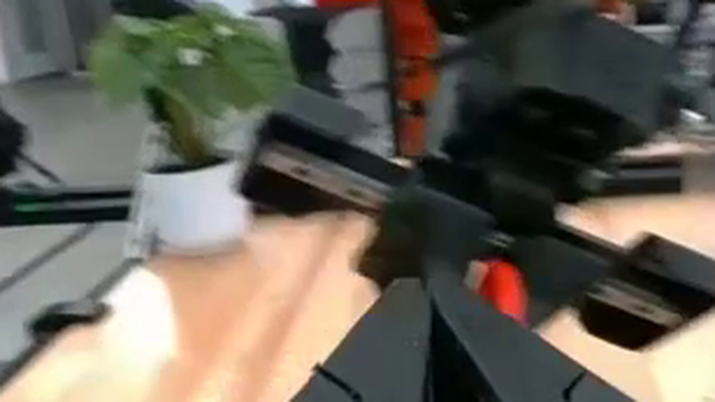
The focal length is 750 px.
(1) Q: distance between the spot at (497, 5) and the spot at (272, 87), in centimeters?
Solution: 41.9 cm.
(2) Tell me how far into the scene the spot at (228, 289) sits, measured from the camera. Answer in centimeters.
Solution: 63.7 cm.
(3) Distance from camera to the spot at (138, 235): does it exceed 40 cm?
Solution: Yes.
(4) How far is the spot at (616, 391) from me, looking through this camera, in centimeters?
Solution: 7.1 cm.
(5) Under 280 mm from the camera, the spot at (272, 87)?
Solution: No.
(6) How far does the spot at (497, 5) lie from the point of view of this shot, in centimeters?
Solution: 28.9 cm.
